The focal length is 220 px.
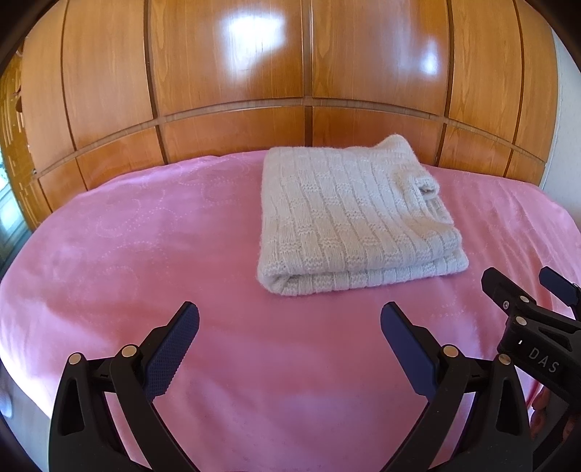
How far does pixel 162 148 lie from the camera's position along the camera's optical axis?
50.6 centimetres

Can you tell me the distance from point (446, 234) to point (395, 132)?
1.462ft

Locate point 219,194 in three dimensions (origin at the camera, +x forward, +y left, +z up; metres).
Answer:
(0.366, 0.123, 0.084)

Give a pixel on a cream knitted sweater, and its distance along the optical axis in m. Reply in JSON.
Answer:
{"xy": [348, 214], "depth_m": 0.222}

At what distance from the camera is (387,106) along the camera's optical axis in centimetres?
46.2

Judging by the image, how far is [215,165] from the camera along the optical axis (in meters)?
0.465

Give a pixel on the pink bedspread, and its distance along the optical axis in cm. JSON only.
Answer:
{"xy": [145, 236], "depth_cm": 29.4}

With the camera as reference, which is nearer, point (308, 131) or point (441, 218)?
point (441, 218)

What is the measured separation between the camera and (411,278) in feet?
0.695

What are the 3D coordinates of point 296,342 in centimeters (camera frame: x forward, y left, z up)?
(17.9, -0.4, -8.4)

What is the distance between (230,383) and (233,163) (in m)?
0.427

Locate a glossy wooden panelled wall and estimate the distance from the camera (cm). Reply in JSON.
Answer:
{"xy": [305, 73], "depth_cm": 41.0}

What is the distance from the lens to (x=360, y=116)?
1.580ft

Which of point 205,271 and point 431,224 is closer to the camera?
point 431,224

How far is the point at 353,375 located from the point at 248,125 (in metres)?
0.538

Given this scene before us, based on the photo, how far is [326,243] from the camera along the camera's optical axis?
0.197m

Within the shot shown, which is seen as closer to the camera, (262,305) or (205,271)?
(262,305)

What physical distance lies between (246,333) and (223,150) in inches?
19.18

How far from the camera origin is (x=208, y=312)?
0.203 meters

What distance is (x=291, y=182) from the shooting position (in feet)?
0.829
